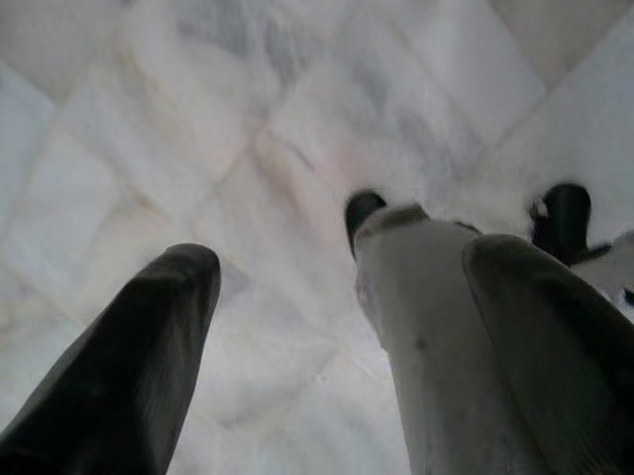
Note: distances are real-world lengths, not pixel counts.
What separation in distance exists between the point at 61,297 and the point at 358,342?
496mm

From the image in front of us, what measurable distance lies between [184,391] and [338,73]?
1.863ft

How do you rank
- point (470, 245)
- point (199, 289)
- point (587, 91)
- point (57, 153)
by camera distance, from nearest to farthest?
point (199, 289), point (470, 245), point (587, 91), point (57, 153)

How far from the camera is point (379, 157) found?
0.59 meters

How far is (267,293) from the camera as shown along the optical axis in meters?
0.64

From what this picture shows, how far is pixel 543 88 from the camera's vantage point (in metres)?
0.56

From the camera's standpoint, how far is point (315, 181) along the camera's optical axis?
1.988 feet

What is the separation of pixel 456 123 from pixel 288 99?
9.59 inches

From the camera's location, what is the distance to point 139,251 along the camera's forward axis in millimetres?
646

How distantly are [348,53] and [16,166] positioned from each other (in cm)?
55.0

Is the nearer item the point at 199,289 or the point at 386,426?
the point at 199,289

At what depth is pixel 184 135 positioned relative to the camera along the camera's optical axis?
2.004 feet

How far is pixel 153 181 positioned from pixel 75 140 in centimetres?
13.8

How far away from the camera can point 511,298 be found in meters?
0.08

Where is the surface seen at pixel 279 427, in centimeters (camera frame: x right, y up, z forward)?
(-6.7, -31.5, 67.2)

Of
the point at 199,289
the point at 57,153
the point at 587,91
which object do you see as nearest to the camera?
the point at 199,289

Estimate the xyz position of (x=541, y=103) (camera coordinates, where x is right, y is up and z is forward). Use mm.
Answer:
(310, 190, 565)

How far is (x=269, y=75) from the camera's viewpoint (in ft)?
1.93

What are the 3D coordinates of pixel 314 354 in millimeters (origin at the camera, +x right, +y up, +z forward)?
(-9, -186, 646)

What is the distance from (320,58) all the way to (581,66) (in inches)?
14.16

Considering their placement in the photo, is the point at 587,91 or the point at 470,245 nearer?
the point at 470,245

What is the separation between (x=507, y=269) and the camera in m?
0.09

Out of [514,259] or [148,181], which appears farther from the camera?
[148,181]
